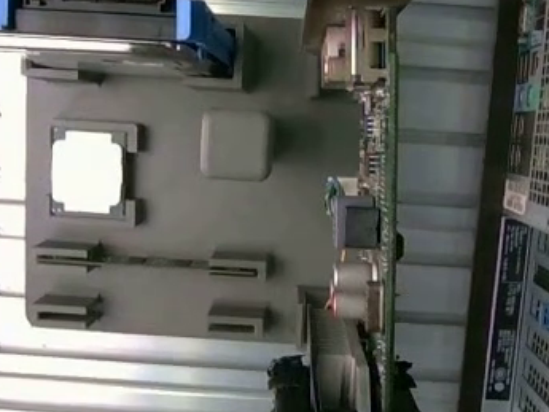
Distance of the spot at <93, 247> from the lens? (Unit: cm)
39.8 cm
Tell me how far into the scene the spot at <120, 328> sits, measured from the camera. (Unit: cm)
41.9 cm
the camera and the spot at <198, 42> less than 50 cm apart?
Yes
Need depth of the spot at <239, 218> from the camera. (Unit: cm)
40.6 cm
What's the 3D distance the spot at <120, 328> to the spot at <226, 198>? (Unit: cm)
11.3 cm
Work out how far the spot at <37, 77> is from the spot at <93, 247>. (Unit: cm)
10.8 cm
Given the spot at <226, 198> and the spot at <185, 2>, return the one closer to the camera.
The spot at <185, 2>
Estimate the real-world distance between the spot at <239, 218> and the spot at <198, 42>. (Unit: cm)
17.7 cm
